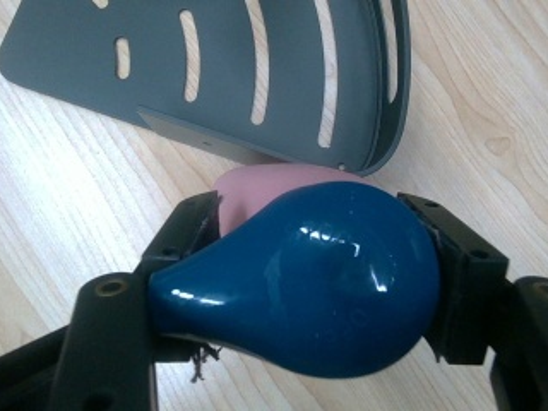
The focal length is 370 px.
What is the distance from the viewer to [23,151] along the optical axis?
20.7 centimetres

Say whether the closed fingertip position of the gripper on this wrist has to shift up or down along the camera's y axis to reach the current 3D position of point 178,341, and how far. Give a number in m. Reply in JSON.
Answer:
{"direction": "down", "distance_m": 0.022}

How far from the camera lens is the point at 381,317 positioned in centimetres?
7.1

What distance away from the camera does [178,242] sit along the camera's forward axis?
0.278ft

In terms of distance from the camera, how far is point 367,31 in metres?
0.219

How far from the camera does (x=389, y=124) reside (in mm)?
190

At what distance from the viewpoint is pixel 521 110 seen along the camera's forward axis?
0.731 ft

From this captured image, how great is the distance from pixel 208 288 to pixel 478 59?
9.04 inches

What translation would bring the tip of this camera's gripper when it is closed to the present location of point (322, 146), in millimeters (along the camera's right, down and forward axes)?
(21, -40, 101)

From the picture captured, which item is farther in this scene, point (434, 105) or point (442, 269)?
point (434, 105)

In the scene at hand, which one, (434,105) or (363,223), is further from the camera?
(434,105)

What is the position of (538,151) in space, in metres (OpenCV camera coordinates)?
(0.156, -0.032, 0.221)

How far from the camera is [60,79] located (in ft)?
0.686

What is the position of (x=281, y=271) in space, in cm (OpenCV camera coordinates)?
(0.1, 1.3, 7.2)

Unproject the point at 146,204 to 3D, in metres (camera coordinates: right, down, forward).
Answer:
(-0.071, 0.000, 0.207)

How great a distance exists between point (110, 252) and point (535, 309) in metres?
0.194

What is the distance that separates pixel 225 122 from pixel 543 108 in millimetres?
190

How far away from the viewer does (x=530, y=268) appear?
214mm

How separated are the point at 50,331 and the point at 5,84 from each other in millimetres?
142

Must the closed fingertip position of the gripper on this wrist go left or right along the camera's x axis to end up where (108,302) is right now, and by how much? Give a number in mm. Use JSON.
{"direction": "left", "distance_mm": 37}

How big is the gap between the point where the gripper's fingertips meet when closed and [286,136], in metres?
0.110

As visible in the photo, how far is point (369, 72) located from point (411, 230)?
0.165 metres

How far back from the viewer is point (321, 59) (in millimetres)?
218

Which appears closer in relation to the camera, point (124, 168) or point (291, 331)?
point (291, 331)

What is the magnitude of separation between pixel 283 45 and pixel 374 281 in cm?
18.3
